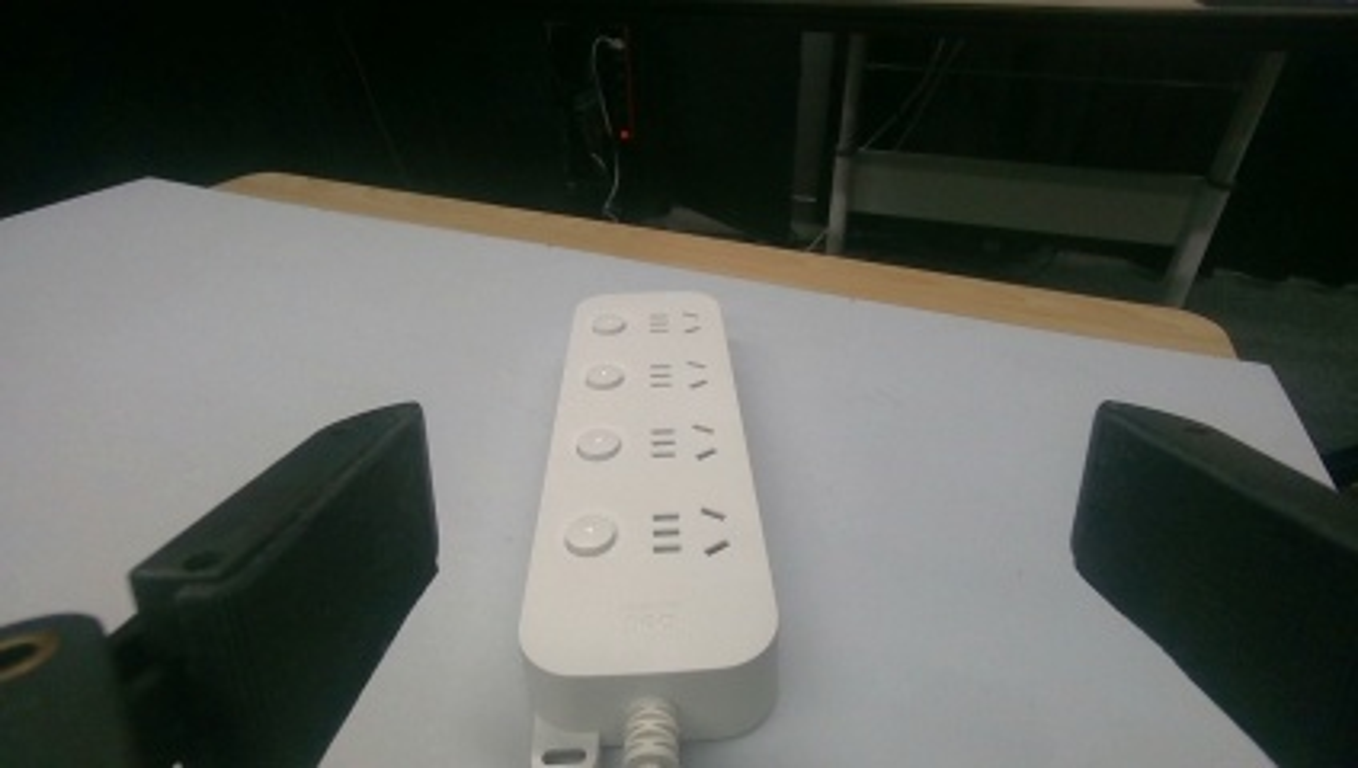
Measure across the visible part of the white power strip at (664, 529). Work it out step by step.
True size ≈ 6.6 cm
Edges: (539, 529), (760, 529)
Size in pixels = 760 − 539 = 221 px
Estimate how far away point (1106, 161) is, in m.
1.795
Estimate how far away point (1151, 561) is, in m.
0.082
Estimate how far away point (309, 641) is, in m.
0.065
